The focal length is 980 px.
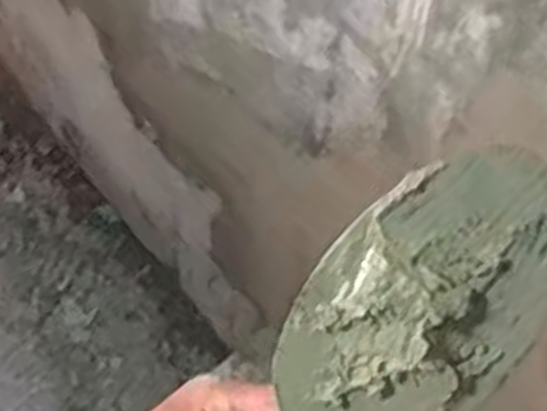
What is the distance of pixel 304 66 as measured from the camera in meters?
0.811

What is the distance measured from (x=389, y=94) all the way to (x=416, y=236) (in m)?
0.261

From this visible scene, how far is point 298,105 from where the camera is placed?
2.836 feet

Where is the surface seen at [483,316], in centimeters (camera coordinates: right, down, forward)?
(9.9, 5.2, 45.9)

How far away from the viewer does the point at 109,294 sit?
80.75 inches

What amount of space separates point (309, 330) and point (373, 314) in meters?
0.031

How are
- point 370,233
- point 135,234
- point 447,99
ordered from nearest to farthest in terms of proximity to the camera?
point 370,233 → point 447,99 → point 135,234

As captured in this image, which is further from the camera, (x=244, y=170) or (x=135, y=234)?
(x=135, y=234)

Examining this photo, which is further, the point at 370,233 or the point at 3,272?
the point at 3,272

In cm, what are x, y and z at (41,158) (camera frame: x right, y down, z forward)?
(-52.2, -10.6, 219.8)

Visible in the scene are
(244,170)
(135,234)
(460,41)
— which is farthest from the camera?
(135,234)

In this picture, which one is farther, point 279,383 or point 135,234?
point 135,234

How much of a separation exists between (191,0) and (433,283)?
60.6cm

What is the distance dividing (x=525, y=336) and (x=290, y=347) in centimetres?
11.2

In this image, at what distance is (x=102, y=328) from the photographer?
2.029 metres

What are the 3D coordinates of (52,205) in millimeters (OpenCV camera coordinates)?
(-488, 0, 2156)

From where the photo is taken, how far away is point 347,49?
2.311 feet

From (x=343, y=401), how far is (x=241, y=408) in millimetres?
64

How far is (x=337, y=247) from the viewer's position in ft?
1.444

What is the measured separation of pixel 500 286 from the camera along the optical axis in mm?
457

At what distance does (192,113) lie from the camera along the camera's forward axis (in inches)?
47.80

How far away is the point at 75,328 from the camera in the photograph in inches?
80.48

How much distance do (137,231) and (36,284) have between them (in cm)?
27.7
